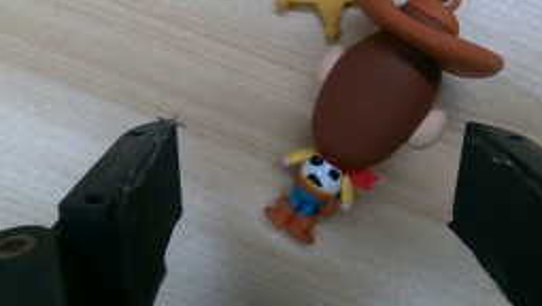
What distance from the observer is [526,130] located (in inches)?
5.17

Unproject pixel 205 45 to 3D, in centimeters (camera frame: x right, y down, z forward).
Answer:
(-1.9, -3.1, 13.4)

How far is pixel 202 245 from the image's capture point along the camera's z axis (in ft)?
0.45

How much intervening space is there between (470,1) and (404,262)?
7.8cm

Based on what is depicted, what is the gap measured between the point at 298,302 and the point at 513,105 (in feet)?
0.28

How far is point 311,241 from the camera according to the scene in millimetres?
130

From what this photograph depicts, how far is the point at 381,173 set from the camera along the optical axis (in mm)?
134

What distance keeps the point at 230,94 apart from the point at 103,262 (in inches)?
2.94

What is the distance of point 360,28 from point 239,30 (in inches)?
1.38

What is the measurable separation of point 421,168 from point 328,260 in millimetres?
38

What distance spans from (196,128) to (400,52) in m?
0.06

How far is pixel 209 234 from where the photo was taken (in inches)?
5.41

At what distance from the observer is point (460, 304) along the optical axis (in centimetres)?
13.5

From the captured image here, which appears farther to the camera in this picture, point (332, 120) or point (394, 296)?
point (394, 296)

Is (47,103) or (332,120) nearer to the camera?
(332,120)

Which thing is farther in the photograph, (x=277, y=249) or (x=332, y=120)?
(x=277, y=249)

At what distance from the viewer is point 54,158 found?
138mm

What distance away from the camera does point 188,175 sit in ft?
0.45

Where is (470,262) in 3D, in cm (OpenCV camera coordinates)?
(5.8, 3.2, 13.4)

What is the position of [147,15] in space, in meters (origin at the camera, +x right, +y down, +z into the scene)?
(-0.036, -0.040, 0.135)

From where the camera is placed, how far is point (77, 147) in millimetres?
138
